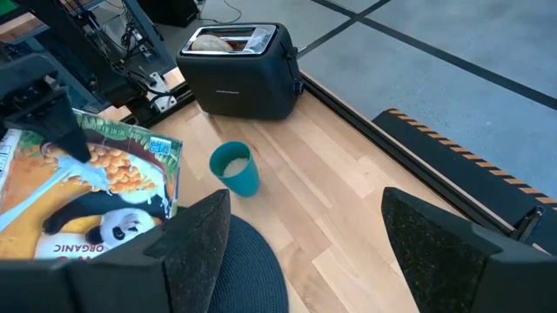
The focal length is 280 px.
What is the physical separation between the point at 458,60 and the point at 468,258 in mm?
2117

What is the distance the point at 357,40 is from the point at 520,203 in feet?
4.85

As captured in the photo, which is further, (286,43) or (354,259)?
(286,43)

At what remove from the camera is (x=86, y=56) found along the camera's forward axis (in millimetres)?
585

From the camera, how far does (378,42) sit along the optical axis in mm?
2047

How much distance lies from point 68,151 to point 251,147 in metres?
0.38

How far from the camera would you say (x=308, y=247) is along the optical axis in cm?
48.7

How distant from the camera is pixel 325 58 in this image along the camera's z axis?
208.6 centimetres

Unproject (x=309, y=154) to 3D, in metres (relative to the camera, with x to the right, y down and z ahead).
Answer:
(0.067, -0.004, 0.594)

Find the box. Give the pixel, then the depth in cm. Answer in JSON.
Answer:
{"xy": [96, 188], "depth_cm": 32.3}

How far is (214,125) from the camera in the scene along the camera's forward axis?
71.1 centimetres

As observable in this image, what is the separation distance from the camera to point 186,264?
68 mm

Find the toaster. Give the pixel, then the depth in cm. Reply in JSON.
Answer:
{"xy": [239, 70], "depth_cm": 55.2}

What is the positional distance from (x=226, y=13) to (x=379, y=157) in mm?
2824

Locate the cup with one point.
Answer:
(235,168)

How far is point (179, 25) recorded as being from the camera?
2.90m

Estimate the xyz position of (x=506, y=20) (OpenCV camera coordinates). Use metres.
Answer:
(1.522, -0.903, 1.860)

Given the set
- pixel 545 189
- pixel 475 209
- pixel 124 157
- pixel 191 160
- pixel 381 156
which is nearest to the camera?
pixel 124 157

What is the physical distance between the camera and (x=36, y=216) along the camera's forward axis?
0.29 metres

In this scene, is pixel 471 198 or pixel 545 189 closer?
pixel 471 198
